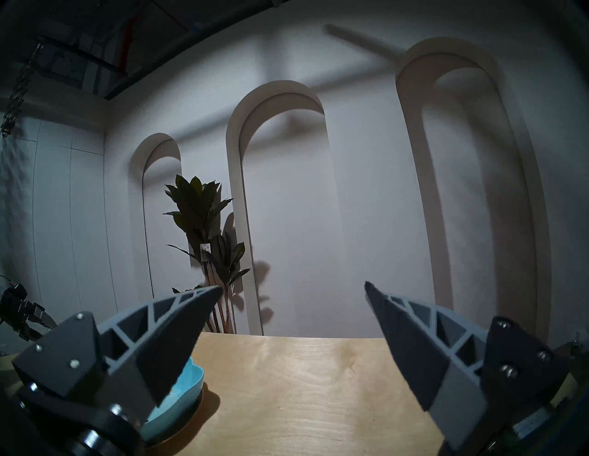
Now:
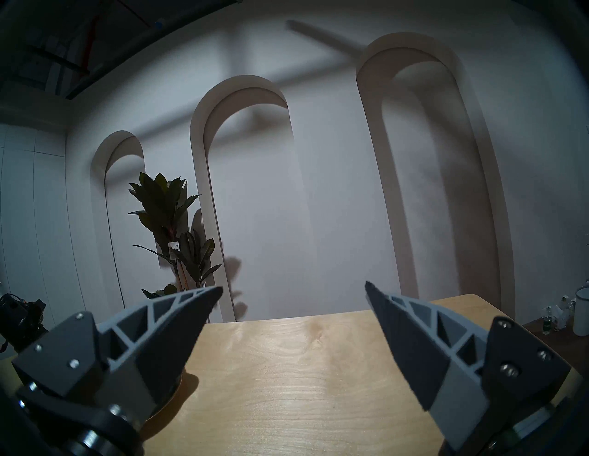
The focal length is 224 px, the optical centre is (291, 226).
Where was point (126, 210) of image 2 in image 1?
[161, 210]
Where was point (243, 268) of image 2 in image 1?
[272, 273]
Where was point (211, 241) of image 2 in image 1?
[241, 245]
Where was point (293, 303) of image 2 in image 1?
[319, 313]
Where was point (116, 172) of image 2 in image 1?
[153, 172]
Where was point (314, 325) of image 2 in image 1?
[346, 350]
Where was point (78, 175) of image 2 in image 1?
[116, 174]
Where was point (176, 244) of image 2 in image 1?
[207, 245]
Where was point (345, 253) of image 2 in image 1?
[378, 266]
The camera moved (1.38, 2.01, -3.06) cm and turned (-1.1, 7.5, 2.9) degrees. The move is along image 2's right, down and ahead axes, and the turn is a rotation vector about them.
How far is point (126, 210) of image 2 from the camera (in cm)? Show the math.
Same point in image 1: (161, 210)
Lens distortion: too large to triangulate
Depth ≈ 206.2 cm
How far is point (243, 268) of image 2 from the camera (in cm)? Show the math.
Same point in image 1: (272, 273)
Lens distortion: small
Without the rotation = (272, 273) rotated by (1.1, -7.5, -2.9) degrees = (244, 271)
Disparity in y = 271 - 268 = 3 px, too small to triangulate
Depth ≈ 181.8 cm
